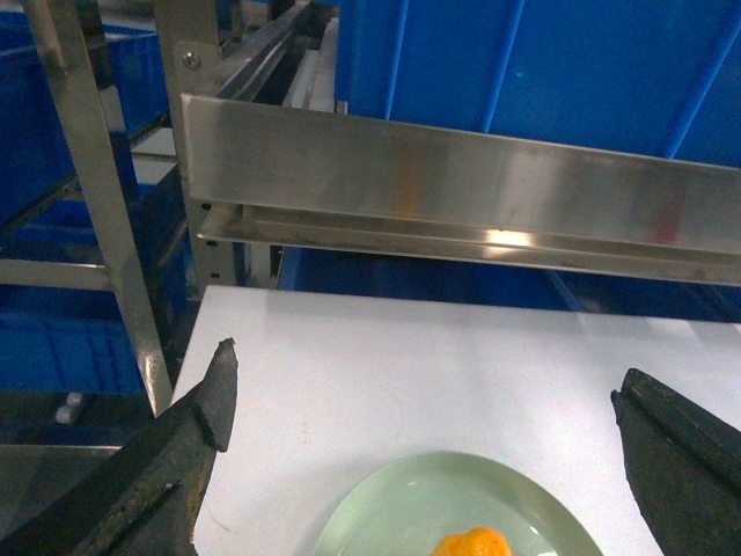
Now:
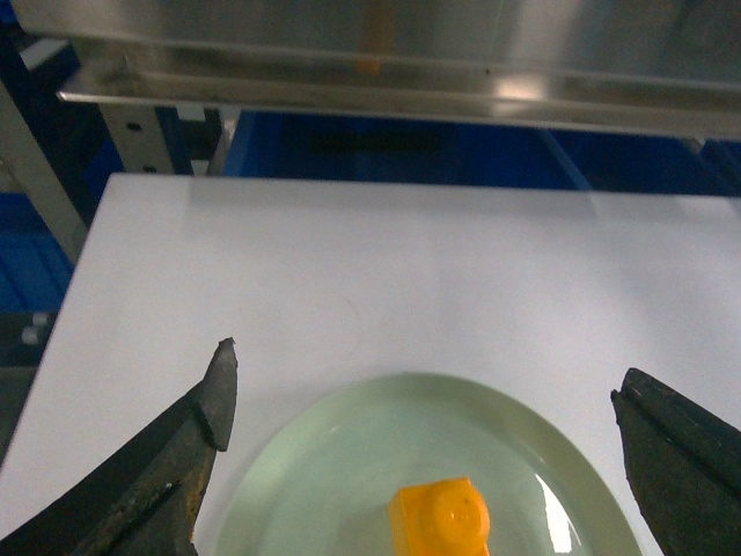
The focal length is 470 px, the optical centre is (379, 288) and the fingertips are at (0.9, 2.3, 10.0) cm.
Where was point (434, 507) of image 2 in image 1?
[472, 546]
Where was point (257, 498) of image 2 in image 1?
[332, 546]
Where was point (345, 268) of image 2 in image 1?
[389, 367]
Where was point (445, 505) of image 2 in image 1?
[479, 544]
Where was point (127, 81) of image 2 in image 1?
[244, 228]
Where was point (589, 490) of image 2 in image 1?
[585, 550]
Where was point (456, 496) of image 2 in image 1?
[487, 538]
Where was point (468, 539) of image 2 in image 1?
out of view
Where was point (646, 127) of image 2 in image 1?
[620, 271]
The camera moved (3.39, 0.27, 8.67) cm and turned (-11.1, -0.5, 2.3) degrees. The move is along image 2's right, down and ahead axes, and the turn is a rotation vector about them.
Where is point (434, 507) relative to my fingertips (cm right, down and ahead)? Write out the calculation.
Match in image 1: (472, 546)
Lens distortion: small
With the camera's turn undone = (472, 546) rotated by (11.1, 0.5, -2.3) degrees = (476, 434)
Shift in y = 434 - 507 = -73 px
Pixels from centre = 434 - 288 = 146 px
Depth = (focal length · move down - pixels from centre · move ahead) / shift = (470 · 0.27 - 146 · 8.67) / (-73) = (126.9 - 1265.82) / (-73) = -1138.92 / (-73) = 15.6 cm
Right of the camera = (x - centre x) · depth / focal length = (434 - 379) · 15.6 / 470 = 1.8 cm
Down from the camera = (y - centre y) · depth / focal length = (507 - 288) · 15.6 / 470 = 7.3 cm
Offset = (right, down, depth) - fingertips = (1.8, 7.3, 15.6) - (0.9, 2.3, 10.0) = (0.9, 5.0, 5.6) cm
Between the fingers? no
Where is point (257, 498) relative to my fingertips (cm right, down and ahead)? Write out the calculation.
Match in image 1: (332, 546)
Lens distortion: small
With the camera's turn undone = (332, 546) rotated by (11.1, 0.5, -2.3) degrees = (348, 439)
Shift in x = 348 - 257 = 91 px
Pixels from centre = 348 - 379 = -31 px
Depth = (focal length · move right - pixels from centre · move ahead) / shift = (470 · 3.39 - (-31) · 8.67) / 91 = (1593.3 - (-268.77)) / 91 = 1862.07 / 91 = 20.5 cm
Right of the camera = (x - centre x) · depth / focal length = (257 - 379) · 20.5 / 470 = -5.3 cm
Down from the camera = (y - centre y) · depth / focal length = (498 - 288) · 20.5 / 470 = 9.2 cm
Offset = (right, down, depth) - fingertips = (-5.3, 9.2, 20.5) - (0.9, 2.3, 10.0) = (-6.2, 6.9, 10.5) cm
Between the fingers? no
